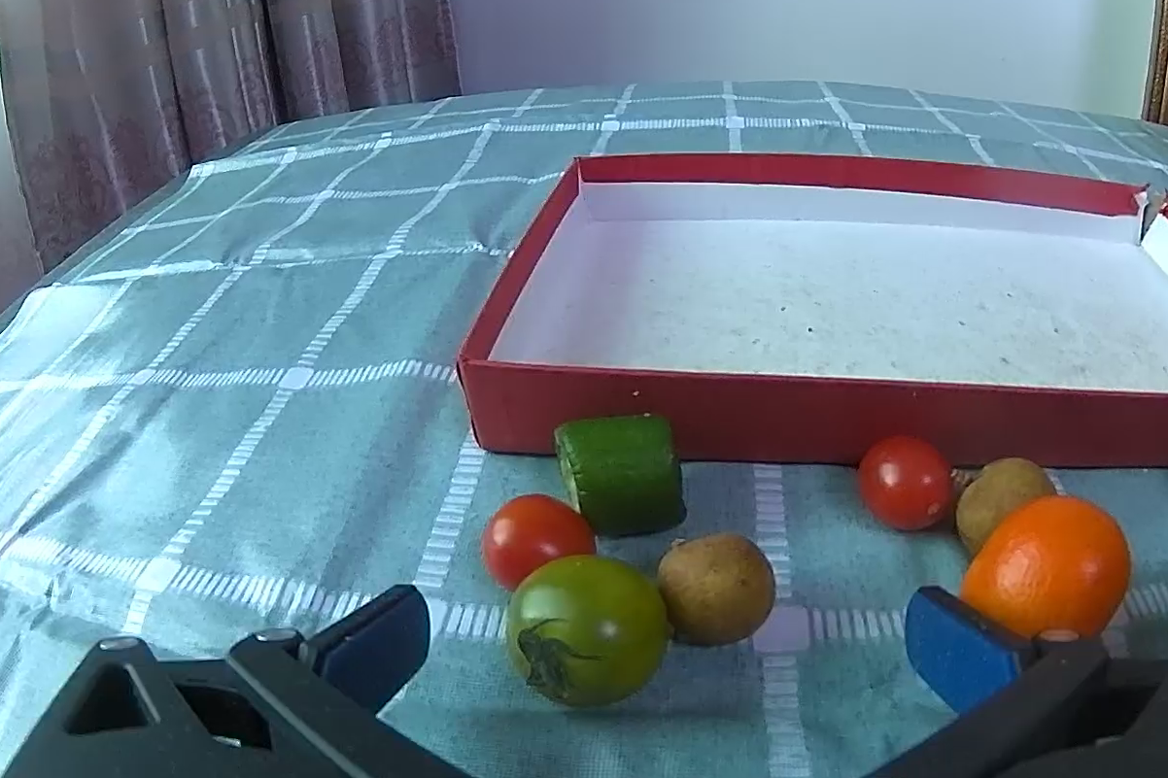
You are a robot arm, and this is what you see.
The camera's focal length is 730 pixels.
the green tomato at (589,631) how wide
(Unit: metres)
0.033
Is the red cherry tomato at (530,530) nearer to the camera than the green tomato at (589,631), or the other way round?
green tomato
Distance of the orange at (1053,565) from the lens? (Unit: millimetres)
131
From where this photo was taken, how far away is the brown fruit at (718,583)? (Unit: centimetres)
15.3
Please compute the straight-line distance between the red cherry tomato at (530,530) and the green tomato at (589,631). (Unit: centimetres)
3.8
